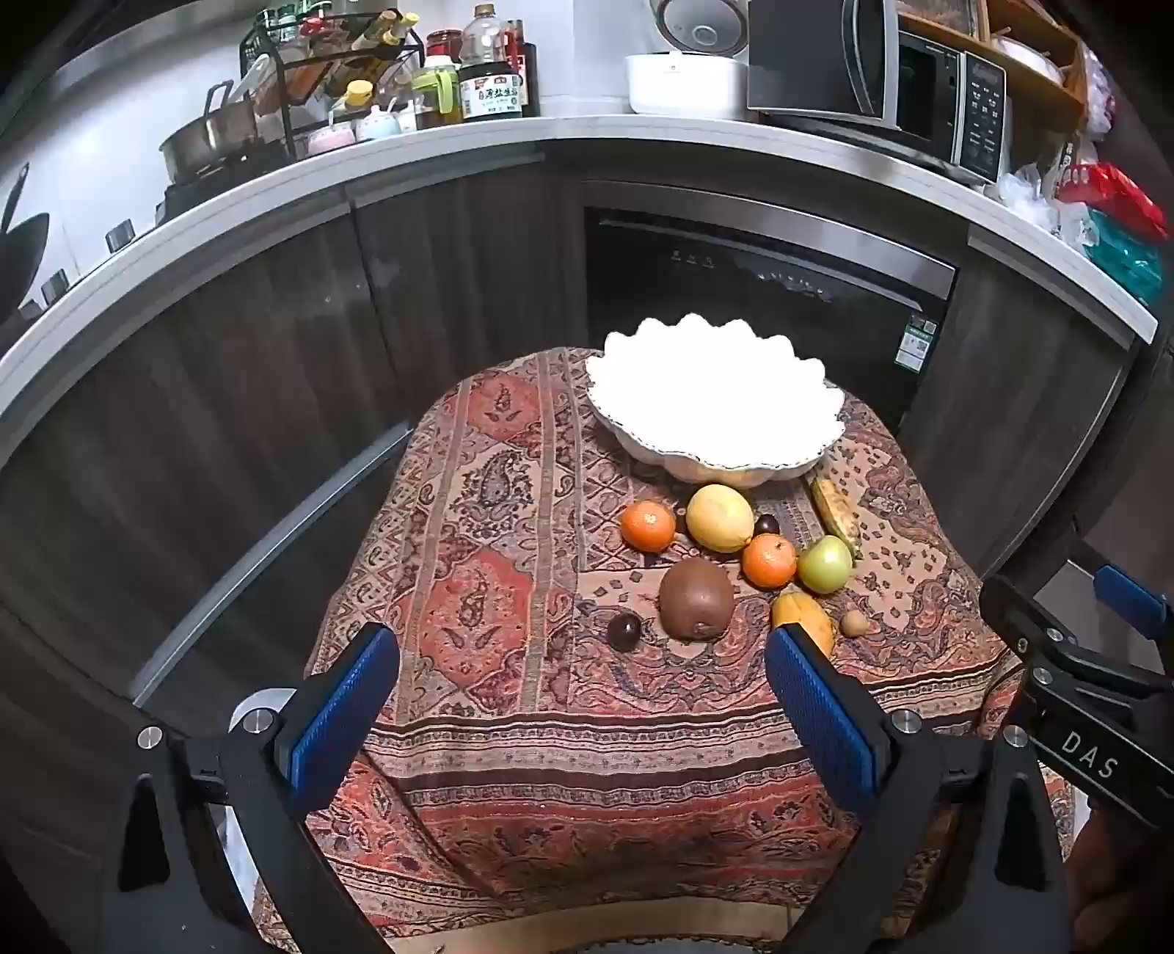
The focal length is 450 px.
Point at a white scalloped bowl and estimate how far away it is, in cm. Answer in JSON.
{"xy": [715, 405], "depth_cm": 52.0}
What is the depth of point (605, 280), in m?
0.74
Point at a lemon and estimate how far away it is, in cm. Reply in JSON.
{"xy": [719, 518], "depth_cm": 35.8}
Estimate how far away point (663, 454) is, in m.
0.39
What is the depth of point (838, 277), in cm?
50.5
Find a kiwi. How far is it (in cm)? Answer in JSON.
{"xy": [695, 601], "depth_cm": 30.9}
